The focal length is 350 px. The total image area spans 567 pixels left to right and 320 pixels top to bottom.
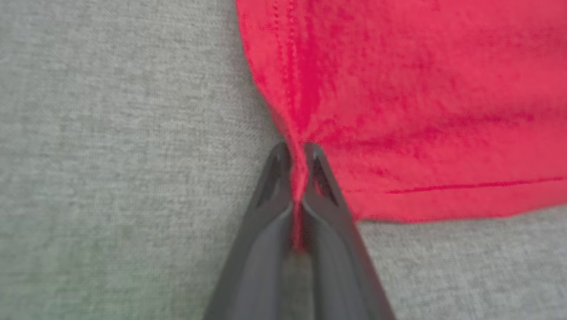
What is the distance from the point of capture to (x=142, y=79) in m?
0.098

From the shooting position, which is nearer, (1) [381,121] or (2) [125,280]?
(2) [125,280]

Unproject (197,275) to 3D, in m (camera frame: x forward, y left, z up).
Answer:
(0.084, 0.020, -0.027)

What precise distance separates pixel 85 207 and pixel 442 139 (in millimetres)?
100

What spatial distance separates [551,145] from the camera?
0.359 ft

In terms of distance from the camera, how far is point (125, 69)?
0.323 feet

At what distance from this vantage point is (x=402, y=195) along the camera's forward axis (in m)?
0.098

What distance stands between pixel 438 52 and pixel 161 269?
0.103 meters

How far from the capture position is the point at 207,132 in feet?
0.313

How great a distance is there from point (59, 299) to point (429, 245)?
9.1 centimetres

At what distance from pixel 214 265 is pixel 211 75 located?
5.3 cm

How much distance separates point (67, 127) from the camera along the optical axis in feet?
0.298

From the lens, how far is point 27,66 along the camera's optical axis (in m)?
0.095

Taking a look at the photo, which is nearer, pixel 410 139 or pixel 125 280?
pixel 125 280

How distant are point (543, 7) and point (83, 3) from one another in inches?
6.34

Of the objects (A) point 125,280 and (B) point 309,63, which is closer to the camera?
(A) point 125,280

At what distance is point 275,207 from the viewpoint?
0.254 feet

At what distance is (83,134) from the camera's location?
9.1 centimetres

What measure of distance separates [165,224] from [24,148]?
0.132 ft

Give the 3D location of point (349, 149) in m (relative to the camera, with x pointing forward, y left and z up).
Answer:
(0.100, -0.019, 0.003)

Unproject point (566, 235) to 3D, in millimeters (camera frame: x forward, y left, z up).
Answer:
(103, -89, -24)
